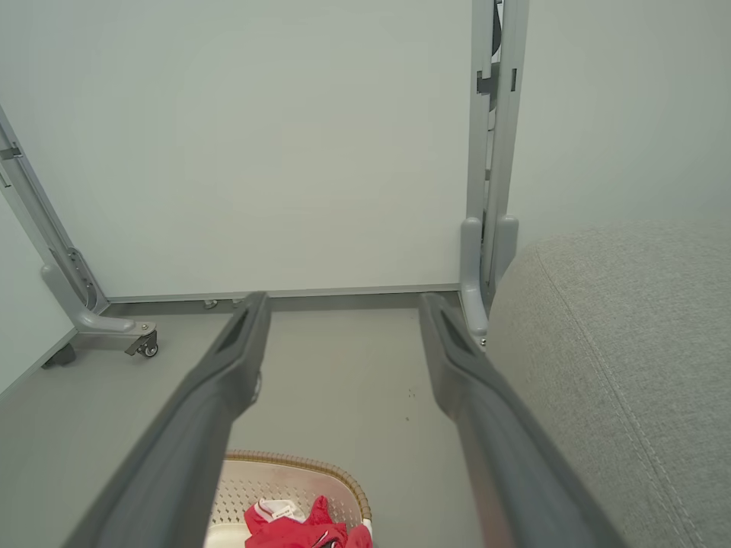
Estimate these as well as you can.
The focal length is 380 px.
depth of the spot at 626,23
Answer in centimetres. 59.1 centimetres
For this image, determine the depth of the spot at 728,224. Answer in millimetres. 415 millimetres
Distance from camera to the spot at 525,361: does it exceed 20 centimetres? yes
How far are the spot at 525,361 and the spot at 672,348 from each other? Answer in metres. 0.129 metres
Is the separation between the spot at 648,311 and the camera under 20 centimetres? no
